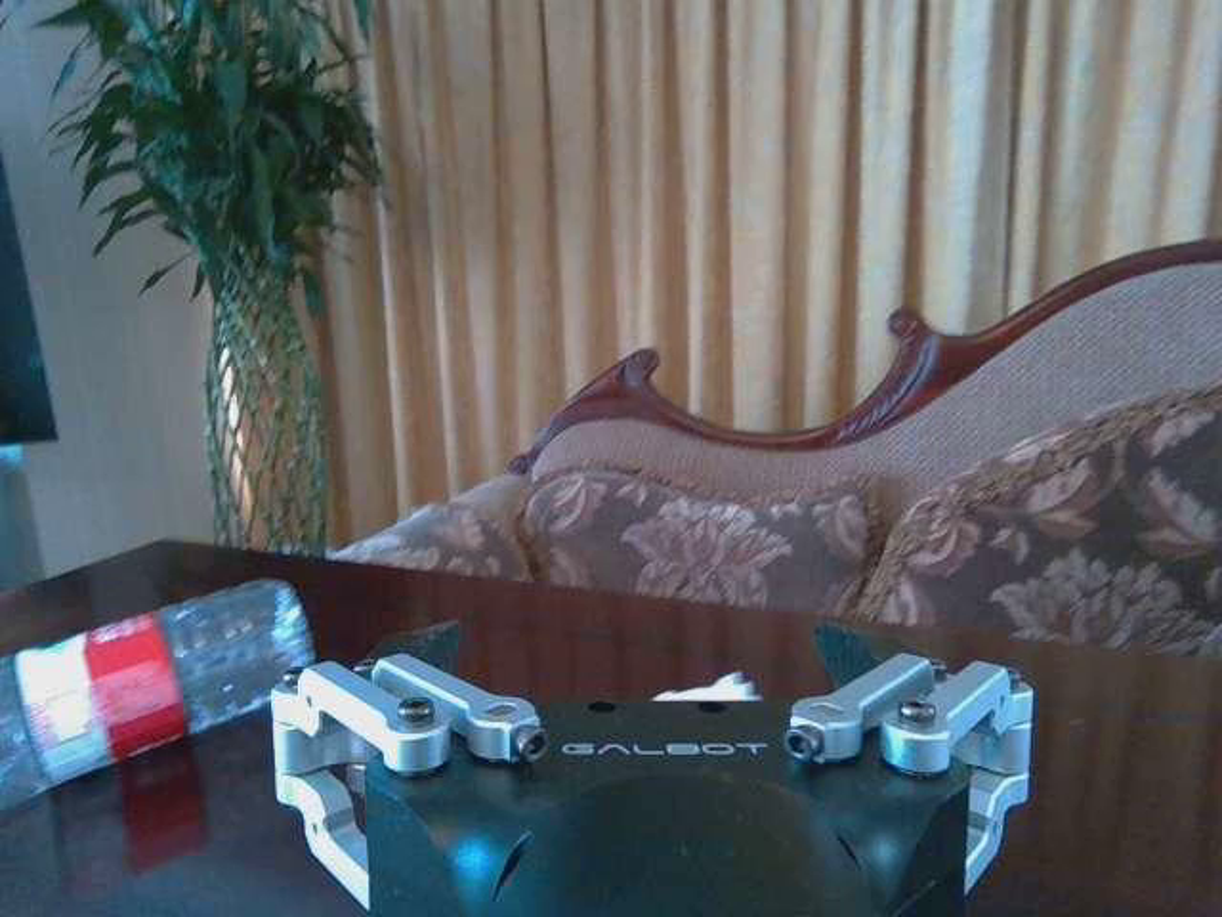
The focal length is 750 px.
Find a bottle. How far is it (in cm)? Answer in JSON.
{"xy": [136, 688], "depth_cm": 33.4}
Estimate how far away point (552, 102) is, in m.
2.196
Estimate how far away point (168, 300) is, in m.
2.580
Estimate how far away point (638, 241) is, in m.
2.189
